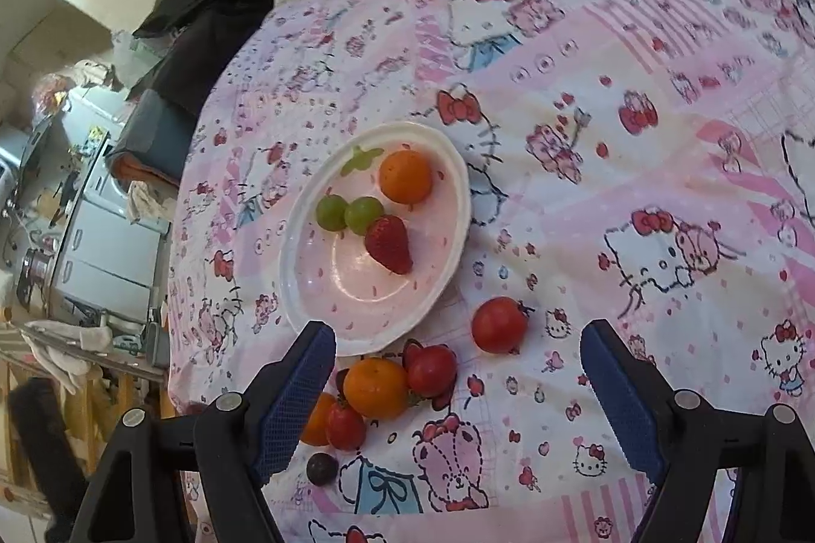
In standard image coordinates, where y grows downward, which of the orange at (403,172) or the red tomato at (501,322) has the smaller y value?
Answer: the orange
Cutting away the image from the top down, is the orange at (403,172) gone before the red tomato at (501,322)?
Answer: yes
